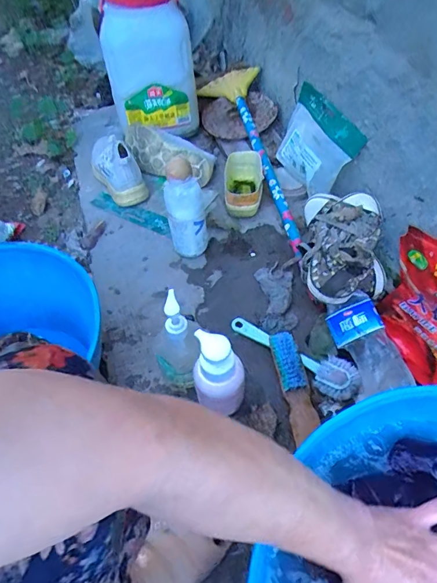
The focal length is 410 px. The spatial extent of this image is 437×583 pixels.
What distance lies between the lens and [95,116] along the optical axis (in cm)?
127.9

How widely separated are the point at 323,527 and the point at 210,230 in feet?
2.039

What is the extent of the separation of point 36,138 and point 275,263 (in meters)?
0.775

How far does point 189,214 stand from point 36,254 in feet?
0.857

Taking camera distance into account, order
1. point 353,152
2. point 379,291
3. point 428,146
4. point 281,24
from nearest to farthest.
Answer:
point 428,146 → point 379,291 → point 353,152 → point 281,24

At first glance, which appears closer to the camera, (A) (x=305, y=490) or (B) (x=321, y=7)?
(A) (x=305, y=490)

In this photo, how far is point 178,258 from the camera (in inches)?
31.17

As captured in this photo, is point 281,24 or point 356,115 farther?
point 281,24

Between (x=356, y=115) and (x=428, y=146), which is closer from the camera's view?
(x=428, y=146)

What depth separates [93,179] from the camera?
929 millimetres

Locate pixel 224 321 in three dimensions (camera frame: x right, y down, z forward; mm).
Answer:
(10, 51, 693)

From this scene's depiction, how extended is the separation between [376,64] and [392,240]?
11.33 inches

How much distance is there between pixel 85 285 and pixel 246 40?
0.911m

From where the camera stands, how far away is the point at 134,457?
0.191m

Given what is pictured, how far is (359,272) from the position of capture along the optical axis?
1.881ft

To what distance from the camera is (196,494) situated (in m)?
0.210

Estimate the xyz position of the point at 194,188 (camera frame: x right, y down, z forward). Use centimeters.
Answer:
(-4.1, -17.5, 69.8)

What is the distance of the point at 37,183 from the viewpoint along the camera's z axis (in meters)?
1.046

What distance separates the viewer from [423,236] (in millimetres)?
607

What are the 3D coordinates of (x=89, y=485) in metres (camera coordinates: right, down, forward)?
(-0.055, 0.083, 0.177)

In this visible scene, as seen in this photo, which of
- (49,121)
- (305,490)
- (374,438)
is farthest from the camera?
(49,121)

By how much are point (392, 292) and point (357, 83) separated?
1.193 feet

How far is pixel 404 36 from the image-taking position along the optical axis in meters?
0.602
